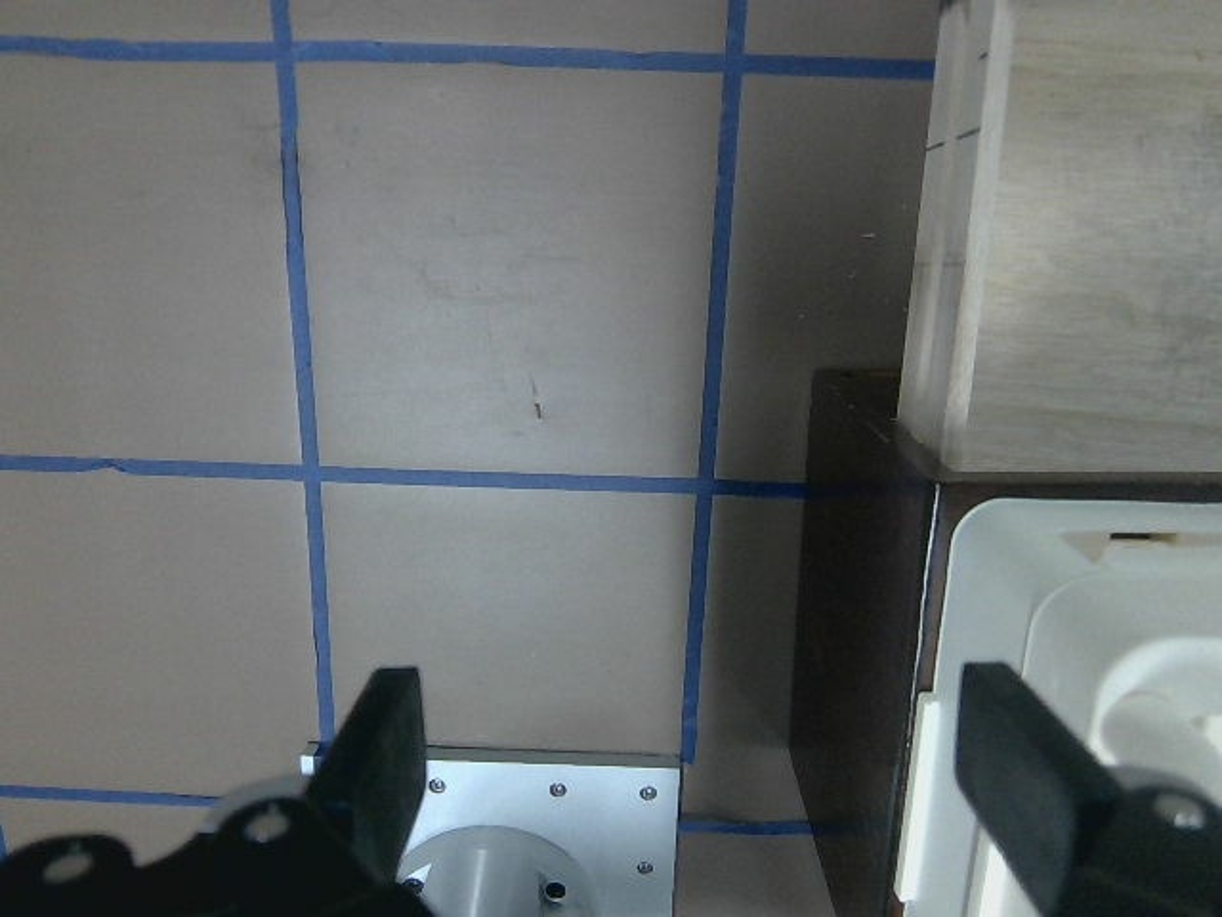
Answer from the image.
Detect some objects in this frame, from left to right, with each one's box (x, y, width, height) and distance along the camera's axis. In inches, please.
- silver metal plate: [399, 749, 281, 168]; 23.2 in
- dark brown wooden box: [790, 371, 432, 546]; 14.9 in
- white plastic container: [895, 499, 327, 418]; 9.3 in
- light wooden box: [899, 0, 323, 472]; 15.1 in

